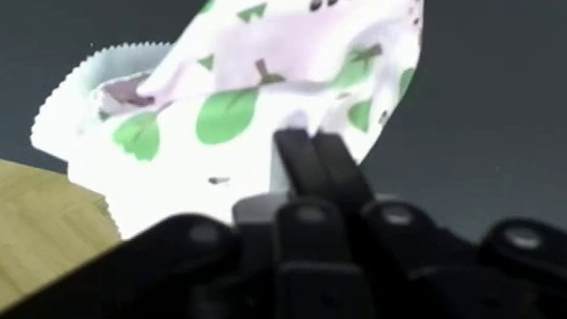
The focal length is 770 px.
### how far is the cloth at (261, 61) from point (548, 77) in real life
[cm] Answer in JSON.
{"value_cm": 39.3}

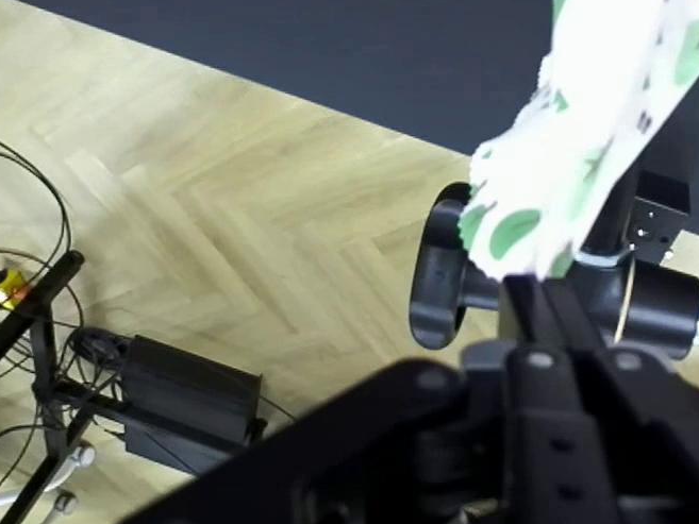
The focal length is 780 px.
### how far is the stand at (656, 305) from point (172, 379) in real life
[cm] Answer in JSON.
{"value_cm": 190.8}

